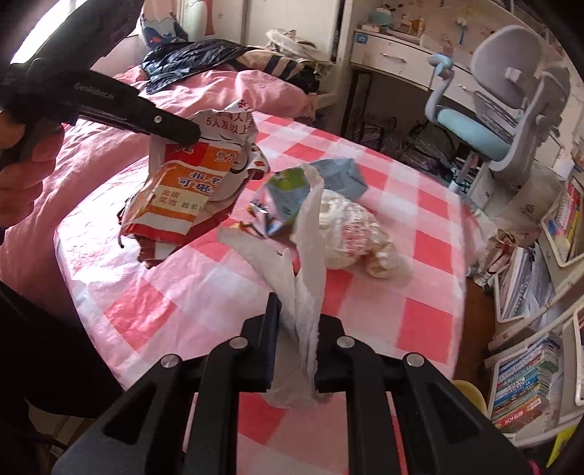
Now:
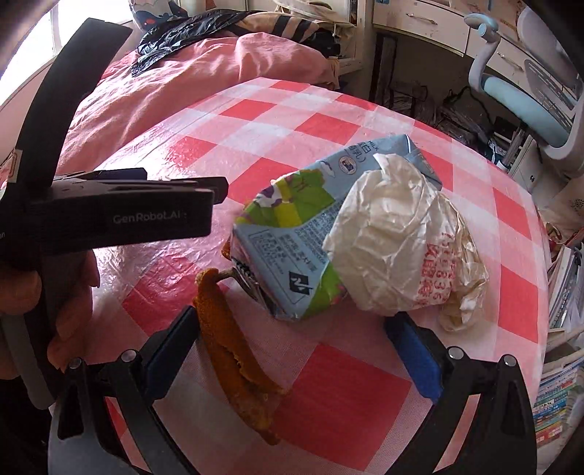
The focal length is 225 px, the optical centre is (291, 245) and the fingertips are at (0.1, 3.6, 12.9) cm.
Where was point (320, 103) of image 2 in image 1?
[300, 136]
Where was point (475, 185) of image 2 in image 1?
[404, 187]
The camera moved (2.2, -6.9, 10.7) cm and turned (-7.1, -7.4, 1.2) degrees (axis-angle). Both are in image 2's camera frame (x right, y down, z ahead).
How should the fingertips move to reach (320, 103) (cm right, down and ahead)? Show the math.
Same point in image 1: (300, 136)
Lens distortion: too large to triangulate
Depth ≈ 25.0 cm
Right of the camera ≈ 3.7 cm
Down from the camera ≈ -18.4 cm
From the fingertips = (right, down, depth) - fingertips = (3.7, -18.4, 25.0) - (0.1, 3.6, 12.9) = (3.6, -22.0, 12.1) cm
Between the fingers? no
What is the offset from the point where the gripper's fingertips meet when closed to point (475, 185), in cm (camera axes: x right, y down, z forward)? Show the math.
Same point in image 1: (404, 187)
Lens distortion: too large to triangulate
Depth ≈ 16.8 cm
Right of the camera ≈ 19.0 cm
Down from the camera ≈ -6.2 cm
From the fingertips = (right, down, depth) - fingertips = (19.0, -6.2, 16.8) - (0.1, 3.6, 12.9) = (18.9, -9.8, 3.9) cm
Between the fingers? no
